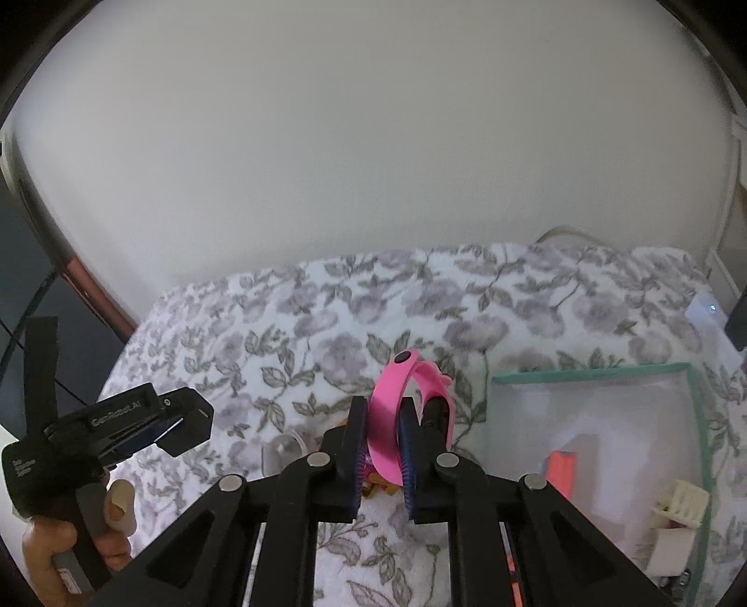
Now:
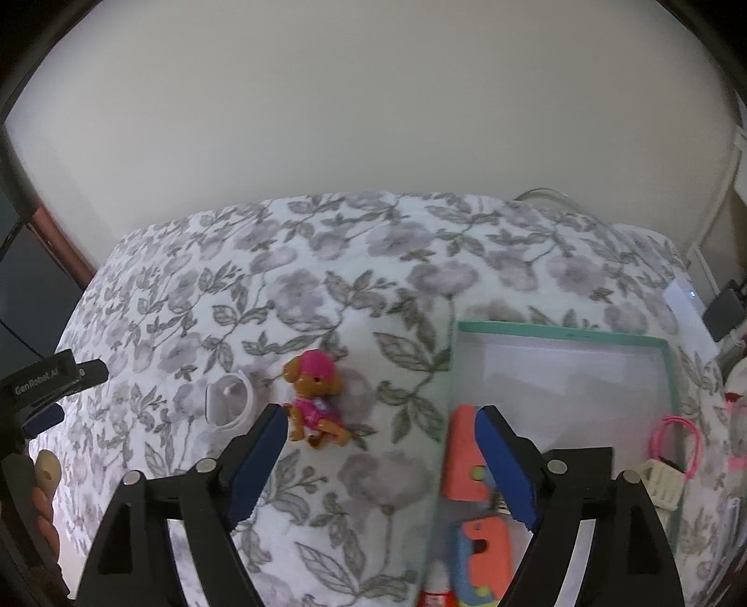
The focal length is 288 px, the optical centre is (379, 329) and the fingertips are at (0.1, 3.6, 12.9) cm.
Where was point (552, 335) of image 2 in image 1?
[580, 378]
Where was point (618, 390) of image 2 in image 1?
[646, 419]
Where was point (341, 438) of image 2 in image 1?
[390, 488]
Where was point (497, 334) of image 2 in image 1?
[529, 384]
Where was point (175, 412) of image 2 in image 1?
[230, 467]
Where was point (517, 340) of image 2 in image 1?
[548, 387]
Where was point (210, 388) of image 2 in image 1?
[265, 446]
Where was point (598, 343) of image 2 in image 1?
[624, 378]
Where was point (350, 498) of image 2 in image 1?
[399, 540]
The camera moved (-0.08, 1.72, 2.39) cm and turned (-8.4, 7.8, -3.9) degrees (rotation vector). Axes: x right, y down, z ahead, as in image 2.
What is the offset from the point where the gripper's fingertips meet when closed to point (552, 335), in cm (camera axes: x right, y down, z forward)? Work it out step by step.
Match in image 1: (580, 378)
Lens distortion: too large to triangulate
Depth by eye ≈ 21.2 cm
Right of the camera ≈ 14.7 cm
Down from the camera ≈ 0.6 cm
Offset = (right, down, depth) - fingertips = (14.7, 0.6, 21.2) - (0.1, 3.6, 12.9) = (14.6, -3.0, 8.3) cm
Would closing now pinch that exact spot? no
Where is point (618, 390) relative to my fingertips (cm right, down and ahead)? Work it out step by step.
Match in image 1: (646, 419)
Lens distortion: too large to triangulate
Depth by eye ≈ 19.0 cm
Right of the camera ≈ 21.9 cm
Down from the camera ≈ 5.6 cm
Offset = (right, down, depth) - fingertips = (21.9, 5.6, 19.0) - (0.1, 3.6, 12.9) = (21.8, 2.0, 6.1) cm
Would closing now pinch that exact spot? no
